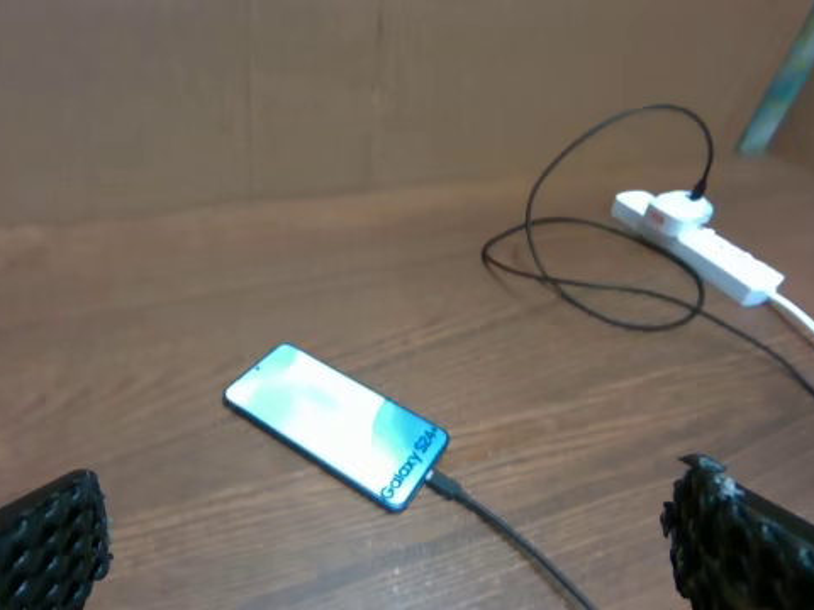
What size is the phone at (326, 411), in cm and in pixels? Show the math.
Real span: about 15.5 cm
Endpoints: (255, 365), (425, 476)
Span in the image = sqrt((425 - 255)^2 + (476 - 365)^2) = 203 px
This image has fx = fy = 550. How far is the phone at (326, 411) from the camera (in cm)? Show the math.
Depth = focal length * real span / span in the image = 550 * 15.5 / 203 = 42.0 cm
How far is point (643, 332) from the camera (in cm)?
52.1
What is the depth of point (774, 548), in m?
0.07
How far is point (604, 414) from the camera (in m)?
0.44
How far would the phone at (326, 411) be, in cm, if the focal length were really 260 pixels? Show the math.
Depth = focal length * real span / span in the image = 260 * 15.5 / 203 = 19.9 cm
